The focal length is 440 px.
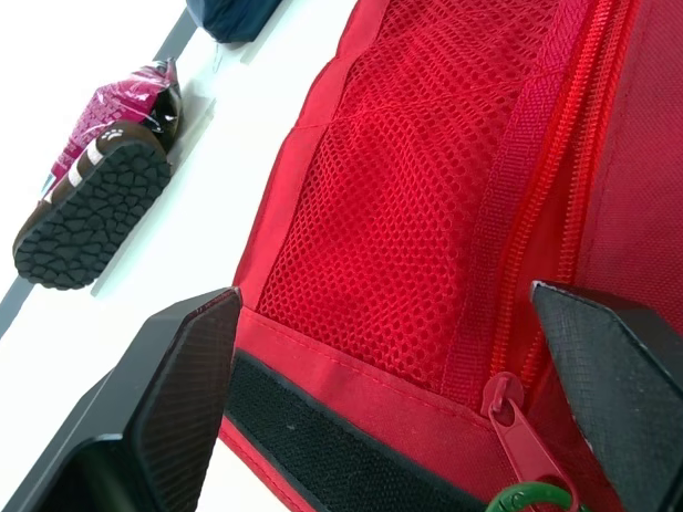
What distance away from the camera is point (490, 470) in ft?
0.290

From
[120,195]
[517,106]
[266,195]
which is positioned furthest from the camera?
[120,195]

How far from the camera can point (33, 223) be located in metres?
0.339

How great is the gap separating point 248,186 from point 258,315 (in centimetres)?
10.7

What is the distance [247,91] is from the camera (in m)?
0.336

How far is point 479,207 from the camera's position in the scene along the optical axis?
112 millimetres

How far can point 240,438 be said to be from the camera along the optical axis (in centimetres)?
15.3

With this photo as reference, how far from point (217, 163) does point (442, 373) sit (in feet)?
0.832

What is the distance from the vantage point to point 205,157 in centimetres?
33.5

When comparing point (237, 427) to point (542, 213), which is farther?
point (237, 427)

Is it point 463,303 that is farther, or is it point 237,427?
point 237,427

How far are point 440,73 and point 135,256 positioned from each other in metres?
0.291

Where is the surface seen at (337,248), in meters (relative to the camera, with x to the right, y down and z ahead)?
(-0.002, -0.003, 0.156)

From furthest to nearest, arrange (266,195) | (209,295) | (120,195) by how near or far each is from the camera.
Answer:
1. (120,195)
2. (266,195)
3. (209,295)

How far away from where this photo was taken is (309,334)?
15.2 cm

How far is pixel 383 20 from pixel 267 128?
10.3cm

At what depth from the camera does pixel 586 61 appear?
0.109 meters

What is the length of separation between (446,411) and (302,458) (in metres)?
0.052

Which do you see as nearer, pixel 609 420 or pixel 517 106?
pixel 609 420

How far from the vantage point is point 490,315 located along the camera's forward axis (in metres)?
0.104

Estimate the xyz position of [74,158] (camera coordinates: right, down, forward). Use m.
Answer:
(-0.235, -0.086, 0.381)

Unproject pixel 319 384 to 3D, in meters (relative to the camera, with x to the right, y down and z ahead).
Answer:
(-0.007, 0.041, 0.138)

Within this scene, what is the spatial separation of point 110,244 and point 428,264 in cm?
32.9
